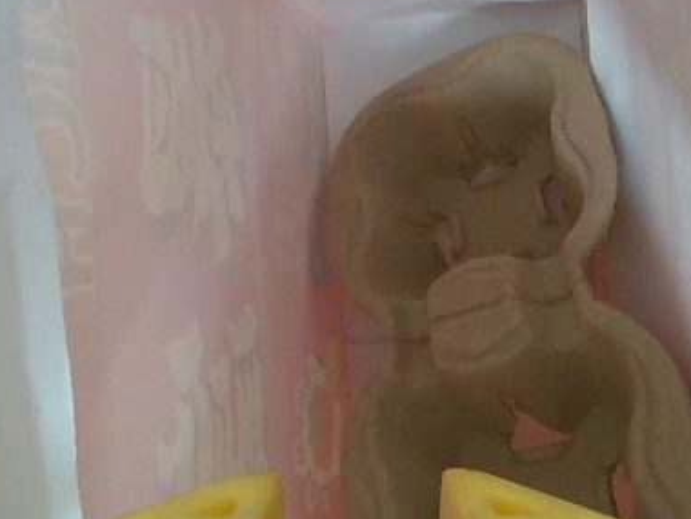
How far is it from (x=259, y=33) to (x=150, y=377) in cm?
12.0

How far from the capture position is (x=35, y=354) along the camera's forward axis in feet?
0.347

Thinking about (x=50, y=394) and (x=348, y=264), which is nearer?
(x=50, y=394)

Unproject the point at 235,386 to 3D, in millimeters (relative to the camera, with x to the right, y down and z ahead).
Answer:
(-29, 33, 187)

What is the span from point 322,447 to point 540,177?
0.130 m

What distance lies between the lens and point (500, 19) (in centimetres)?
28.4

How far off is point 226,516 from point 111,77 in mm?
86

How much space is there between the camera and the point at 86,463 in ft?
0.386

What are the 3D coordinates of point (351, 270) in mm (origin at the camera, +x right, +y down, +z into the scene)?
(2, 4, 256)

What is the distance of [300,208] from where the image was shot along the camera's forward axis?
10.17 inches

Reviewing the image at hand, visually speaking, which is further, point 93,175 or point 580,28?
point 580,28

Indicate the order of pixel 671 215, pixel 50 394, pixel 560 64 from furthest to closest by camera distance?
pixel 560 64 > pixel 671 215 > pixel 50 394

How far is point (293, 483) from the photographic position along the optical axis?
235 millimetres

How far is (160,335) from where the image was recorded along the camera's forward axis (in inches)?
5.75

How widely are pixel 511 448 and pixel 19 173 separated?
0.185 m

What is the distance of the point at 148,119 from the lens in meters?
0.145

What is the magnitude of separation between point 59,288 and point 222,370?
0.072 m

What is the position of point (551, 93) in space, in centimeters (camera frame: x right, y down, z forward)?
(7.2, -5.8, 24.5)

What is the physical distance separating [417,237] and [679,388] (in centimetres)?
12.3

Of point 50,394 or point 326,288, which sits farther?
point 326,288

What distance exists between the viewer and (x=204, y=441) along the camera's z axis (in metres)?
0.165

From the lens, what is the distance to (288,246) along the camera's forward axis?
0.790 ft

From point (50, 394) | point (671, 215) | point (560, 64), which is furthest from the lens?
point (560, 64)
